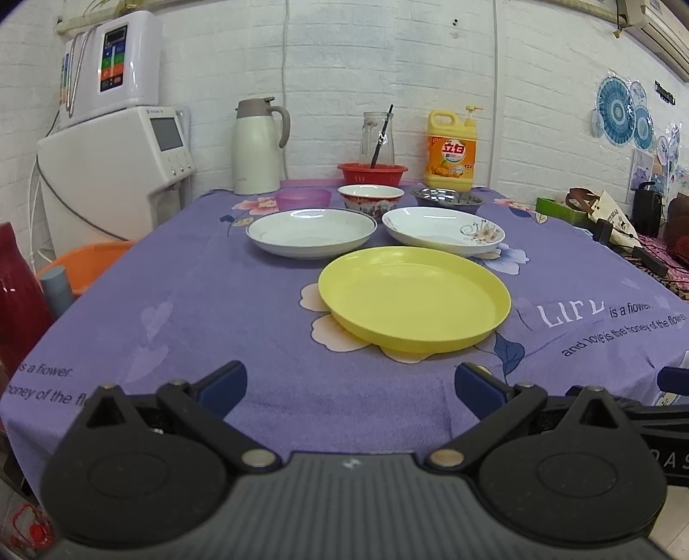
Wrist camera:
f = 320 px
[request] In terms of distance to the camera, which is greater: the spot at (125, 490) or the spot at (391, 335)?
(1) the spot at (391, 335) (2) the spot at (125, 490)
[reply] (1)
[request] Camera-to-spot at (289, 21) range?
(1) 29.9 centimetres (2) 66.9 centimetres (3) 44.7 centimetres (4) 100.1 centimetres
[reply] (2)
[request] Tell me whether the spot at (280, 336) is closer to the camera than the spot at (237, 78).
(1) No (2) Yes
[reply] (2)
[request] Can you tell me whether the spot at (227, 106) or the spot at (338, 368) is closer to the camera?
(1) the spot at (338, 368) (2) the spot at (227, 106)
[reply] (1)
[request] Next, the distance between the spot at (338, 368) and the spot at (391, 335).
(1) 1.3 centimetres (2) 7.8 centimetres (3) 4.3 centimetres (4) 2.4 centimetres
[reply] (3)
